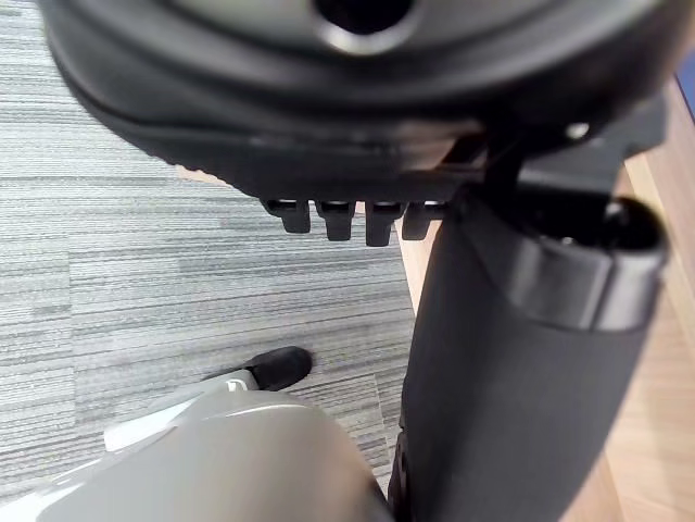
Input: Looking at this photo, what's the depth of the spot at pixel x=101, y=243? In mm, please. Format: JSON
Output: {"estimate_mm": 522}
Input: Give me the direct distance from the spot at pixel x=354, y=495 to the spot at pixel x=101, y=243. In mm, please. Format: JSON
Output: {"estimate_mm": 614}
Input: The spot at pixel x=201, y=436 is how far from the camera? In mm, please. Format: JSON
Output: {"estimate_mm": 99}
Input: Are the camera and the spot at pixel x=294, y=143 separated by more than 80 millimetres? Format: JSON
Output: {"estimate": false}
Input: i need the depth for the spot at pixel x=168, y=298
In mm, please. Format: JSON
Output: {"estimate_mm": 540}
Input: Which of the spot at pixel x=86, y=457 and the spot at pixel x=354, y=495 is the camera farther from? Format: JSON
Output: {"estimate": "spot at pixel x=86, y=457"}
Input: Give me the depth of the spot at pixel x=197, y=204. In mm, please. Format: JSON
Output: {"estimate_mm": 585}
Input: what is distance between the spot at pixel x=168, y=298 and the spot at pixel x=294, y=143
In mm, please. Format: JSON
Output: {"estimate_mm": 586}
